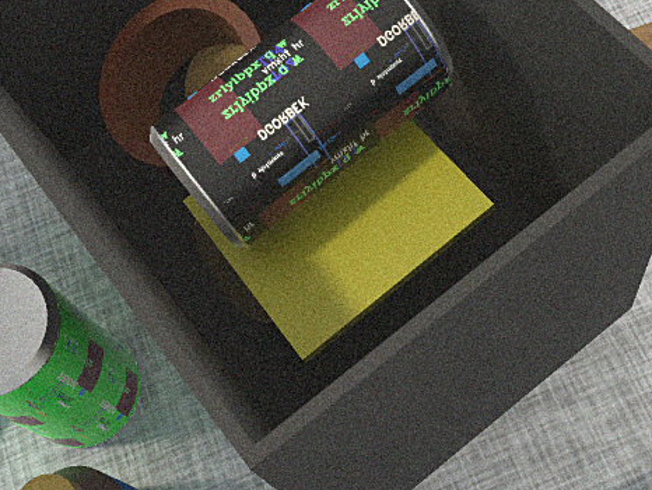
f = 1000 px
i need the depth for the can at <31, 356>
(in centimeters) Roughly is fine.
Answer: 46 cm
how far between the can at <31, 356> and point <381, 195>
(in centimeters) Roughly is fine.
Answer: 17 cm
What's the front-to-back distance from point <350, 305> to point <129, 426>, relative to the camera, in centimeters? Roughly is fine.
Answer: 14 cm
